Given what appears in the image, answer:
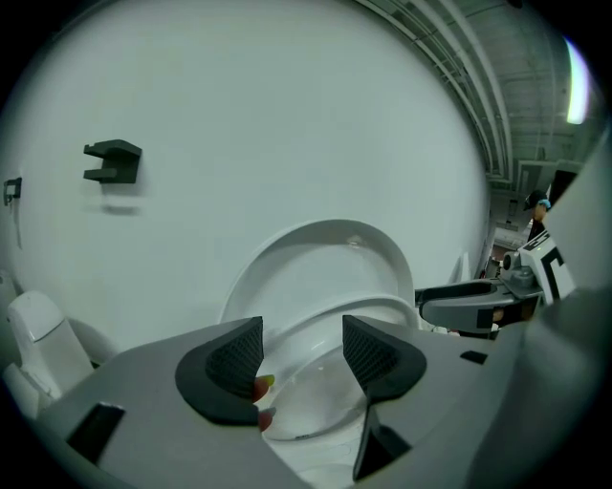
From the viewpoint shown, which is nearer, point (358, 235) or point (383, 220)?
point (358, 235)

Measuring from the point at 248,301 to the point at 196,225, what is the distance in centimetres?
19.0

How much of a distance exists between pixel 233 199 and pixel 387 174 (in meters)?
0.428

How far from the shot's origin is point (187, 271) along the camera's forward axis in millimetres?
231

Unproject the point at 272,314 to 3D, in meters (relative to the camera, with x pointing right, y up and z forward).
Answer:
(-0.048, -0.099, 0.192)

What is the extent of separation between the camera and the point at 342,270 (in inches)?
8.81

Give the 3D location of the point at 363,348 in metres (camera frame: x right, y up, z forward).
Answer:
(0.031, -0.055, 0.065)

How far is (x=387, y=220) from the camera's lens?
365mm

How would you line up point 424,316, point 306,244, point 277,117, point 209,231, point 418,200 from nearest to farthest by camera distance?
1. point 424,316
2. point 306,244
3. point 209,231
4. point 277,117
5. point 418,200

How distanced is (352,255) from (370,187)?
9.32 inches

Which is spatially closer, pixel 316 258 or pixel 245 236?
pixel 316 258

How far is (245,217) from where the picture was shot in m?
0.270

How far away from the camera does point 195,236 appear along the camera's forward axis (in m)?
0.241

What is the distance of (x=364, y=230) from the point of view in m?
0.205

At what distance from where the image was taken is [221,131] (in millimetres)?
261

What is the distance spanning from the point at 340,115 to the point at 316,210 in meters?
0.350

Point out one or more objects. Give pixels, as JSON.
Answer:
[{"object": "seat", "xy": [359, 314]}]

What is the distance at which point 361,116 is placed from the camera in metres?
0.380
